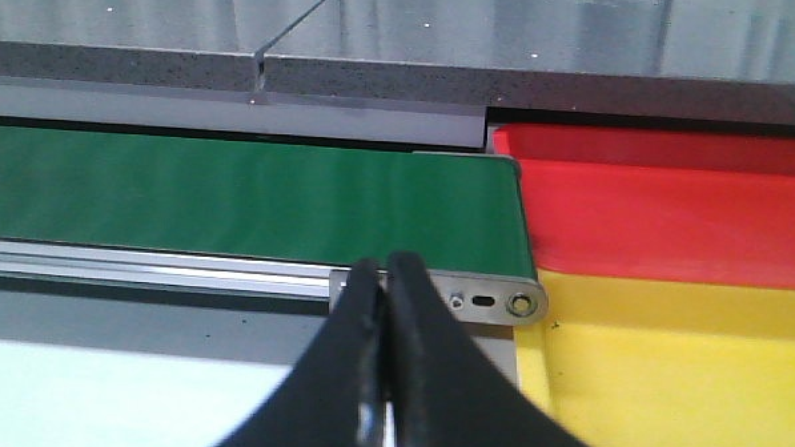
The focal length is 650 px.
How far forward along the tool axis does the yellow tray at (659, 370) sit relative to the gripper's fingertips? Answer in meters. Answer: 0.206 metres.
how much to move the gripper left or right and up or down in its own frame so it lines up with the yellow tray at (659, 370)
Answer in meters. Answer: Right: 0.154 metres, then down: 0.189 metres.
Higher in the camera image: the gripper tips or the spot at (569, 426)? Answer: The gripper tips.
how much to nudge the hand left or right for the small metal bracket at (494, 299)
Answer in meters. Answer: Right: 0.056 metres.
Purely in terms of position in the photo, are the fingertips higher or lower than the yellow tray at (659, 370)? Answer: Higher.
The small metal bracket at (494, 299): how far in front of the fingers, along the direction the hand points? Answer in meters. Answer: 0.192 metres.
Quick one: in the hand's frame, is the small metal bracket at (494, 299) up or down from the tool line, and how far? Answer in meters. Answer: Down: 0.133 metres.
